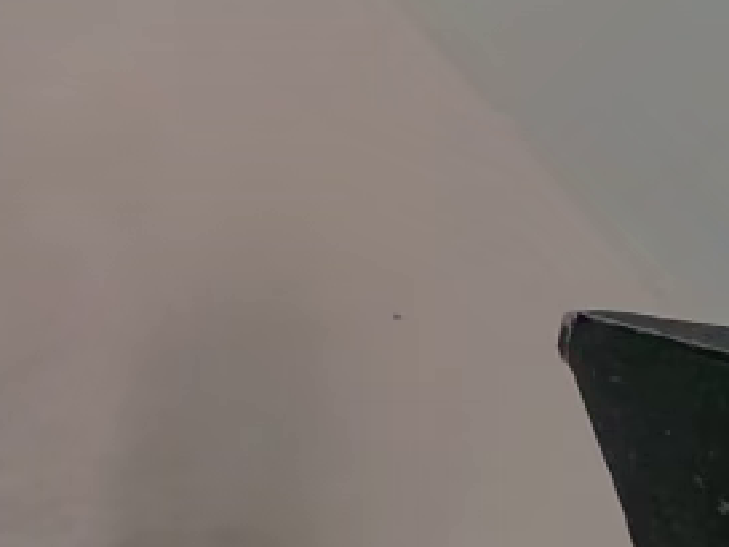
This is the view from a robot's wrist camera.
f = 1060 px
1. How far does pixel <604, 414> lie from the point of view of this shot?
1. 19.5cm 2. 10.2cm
2.
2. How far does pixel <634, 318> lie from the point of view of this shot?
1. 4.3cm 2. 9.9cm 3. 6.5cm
2.
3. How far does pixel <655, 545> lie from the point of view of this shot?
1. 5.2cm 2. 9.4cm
2.
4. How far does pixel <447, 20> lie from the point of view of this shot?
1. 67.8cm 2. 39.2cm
2.
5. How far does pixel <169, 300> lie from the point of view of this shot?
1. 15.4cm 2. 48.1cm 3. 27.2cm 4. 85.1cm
3.
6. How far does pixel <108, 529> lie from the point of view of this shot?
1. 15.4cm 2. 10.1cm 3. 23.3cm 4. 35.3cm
3.
